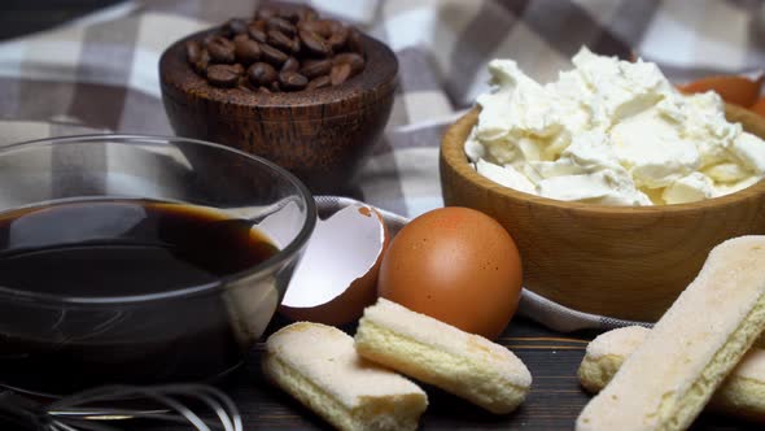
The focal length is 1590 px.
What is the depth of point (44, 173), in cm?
54.1
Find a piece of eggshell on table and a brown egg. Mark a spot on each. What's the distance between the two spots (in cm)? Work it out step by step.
Piece of eggshell on table: at (339, 268), depth ≈ 54.2 cm
Brown egg: at (454, 270), depth ≈ 50.3 cm
Difference in the image plane ≈ 3.8 cm
Depth difference = 54.2 − 50.3 = 3.9 cm
Total distance = √(difference in the image plane² + depth difference²) = √(3.8² + 3.9²) = 5.4 cm
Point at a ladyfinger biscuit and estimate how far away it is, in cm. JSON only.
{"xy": [442, 356], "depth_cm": 47.1}
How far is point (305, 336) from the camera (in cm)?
49.3
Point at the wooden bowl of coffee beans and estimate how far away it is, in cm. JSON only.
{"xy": [284, 91], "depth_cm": 58.6}
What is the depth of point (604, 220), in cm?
51.2
